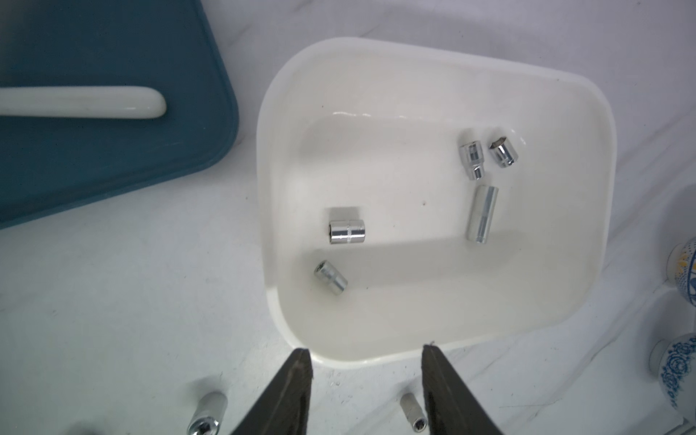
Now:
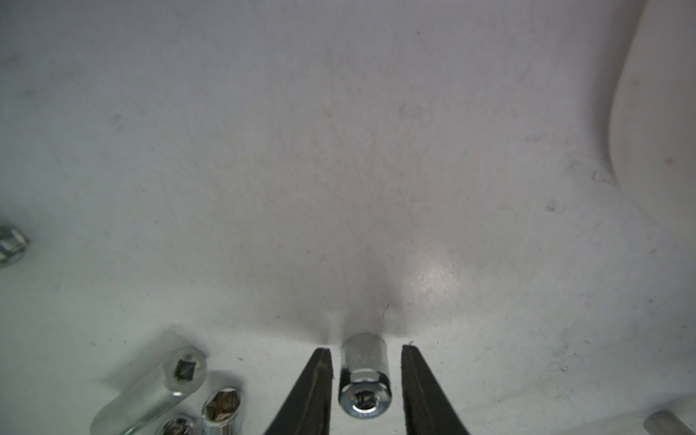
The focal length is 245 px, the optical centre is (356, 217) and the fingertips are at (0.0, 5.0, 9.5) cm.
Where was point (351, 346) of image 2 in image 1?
[201, 403]
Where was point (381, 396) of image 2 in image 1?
[212, 425]
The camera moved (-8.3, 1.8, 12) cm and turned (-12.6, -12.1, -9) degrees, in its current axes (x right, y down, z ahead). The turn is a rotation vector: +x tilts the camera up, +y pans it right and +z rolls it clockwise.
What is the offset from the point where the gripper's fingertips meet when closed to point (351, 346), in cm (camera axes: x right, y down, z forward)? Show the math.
In image 1: (201, 403)
Lens distortion: small
Without the rotation = (201, 403) rotated by (12.6, 12.1, 9) degrees = (261, 299)
Disparity in x = 261 − 351 = -90 px
Pixels from centre = 261 − 356 = -95 px
Depth = (focal length × move right − pixels from centre × move ahead) ÷ disparity = (245 × (-8.3) − (-95) × 12) ÷ (-90) = (-2033.5 − (-1140)) ÷ (-90) = -893.5 ÷ (-90) = 9.9 cm
Right of the camera ≈ -0.2 cm
Down from the camera ≈ 4.9 cm
From the fingertips = (right, down, depth) − fingertips = (-0.2, 4.9, 9.9) − (0.0, 5.0, 9.5) = (-0.2, -0.1, 0.4) cm
If I closed now, would that point be between the fingertips? yes
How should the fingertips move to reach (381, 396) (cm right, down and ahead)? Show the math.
In image 1: (212, 425)
Lens distortion: small
Without the rotation = (212, 425) rotated by (12.6, 12.1, 9) degrees = (268, 317)
Disparity in x = 268 − 381 = -113 px
Pixels from centre = 268 − 356 = -88 px
Depth = (focal length × move right − pixels from centre × move ahead) ÷ disparity = (245 × (-8.3) − (-88) × 12) ÷ (-113) = (-2033.5 − (-1056)) ÷ (-113) = -977.5 ÷ (-113) = 8.7 cm
Right of the camera ≈ 0.9 cm
Down from the camera ≈ 6.0 cm
From the fingertips = (right, down, depth) − fingertips = (0.9, 6.0, 8.7) − (0.0, 5.0, 9.5) = (0.9, 1.0, -0.8) cm
If I closed now, would that point be between the fingertips? yes
